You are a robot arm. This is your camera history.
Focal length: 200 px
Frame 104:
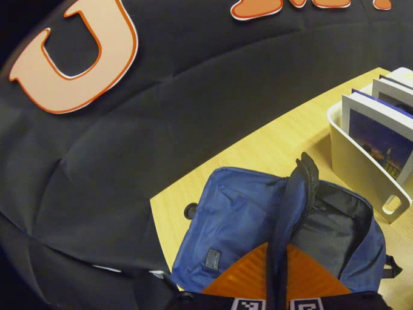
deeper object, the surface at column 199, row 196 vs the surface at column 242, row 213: the surface at column 199, row 196
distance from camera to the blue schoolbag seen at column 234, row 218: 35.0 cm
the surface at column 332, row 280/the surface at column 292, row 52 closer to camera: the surface at column 332, row 280
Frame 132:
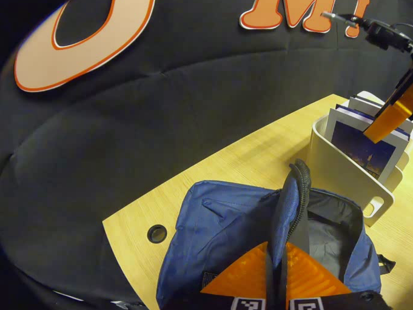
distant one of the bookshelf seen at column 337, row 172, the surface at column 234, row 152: the surface at column 234, row 152
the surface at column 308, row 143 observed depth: 57.1 cm
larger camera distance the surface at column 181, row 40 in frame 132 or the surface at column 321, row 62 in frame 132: the surface at column 321, row 62 in frame 132
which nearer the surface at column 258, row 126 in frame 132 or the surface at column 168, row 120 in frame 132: the surface at column 168, row 120 in frame 132
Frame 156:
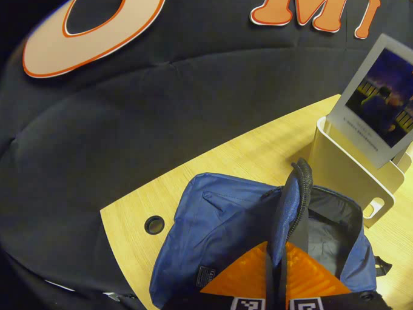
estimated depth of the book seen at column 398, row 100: 15.3 cm
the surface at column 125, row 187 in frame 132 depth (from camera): 47.8 cm
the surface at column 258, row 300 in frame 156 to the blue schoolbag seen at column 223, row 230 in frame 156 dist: 24.4 cm
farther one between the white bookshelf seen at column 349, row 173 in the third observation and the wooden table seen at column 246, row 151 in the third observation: the wooden table
